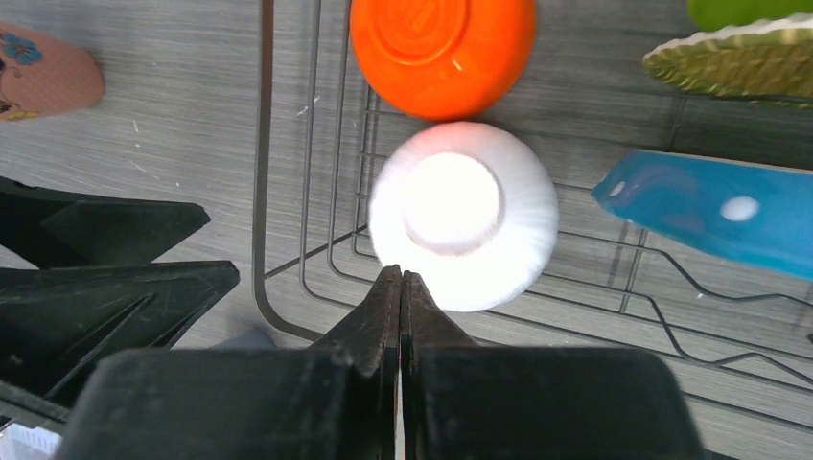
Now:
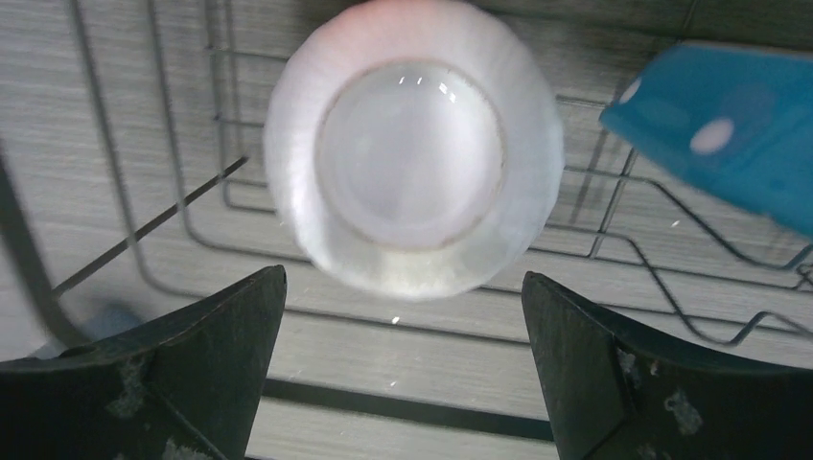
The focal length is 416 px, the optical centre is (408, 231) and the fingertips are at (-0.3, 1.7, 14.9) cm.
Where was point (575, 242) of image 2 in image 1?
[607, 299]
